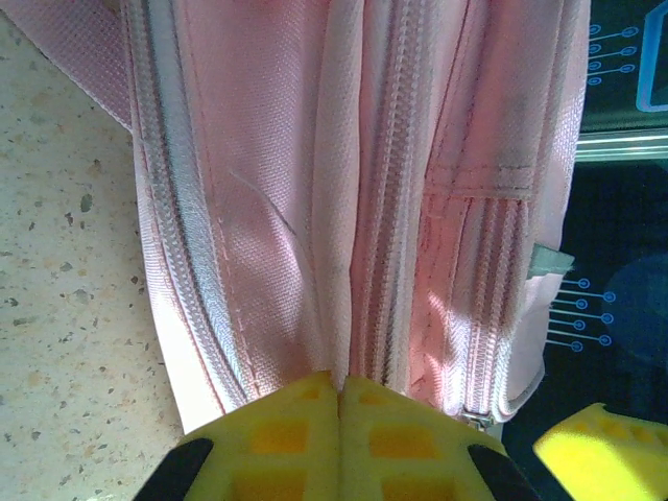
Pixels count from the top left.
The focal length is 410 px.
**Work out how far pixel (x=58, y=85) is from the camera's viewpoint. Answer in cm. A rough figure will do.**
11 cm

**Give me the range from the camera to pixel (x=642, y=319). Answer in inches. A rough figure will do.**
26 in

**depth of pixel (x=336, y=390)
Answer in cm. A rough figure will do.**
8 cm

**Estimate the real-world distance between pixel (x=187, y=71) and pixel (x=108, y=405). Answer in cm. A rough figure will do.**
11 cm

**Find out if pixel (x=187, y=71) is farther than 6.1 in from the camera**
no

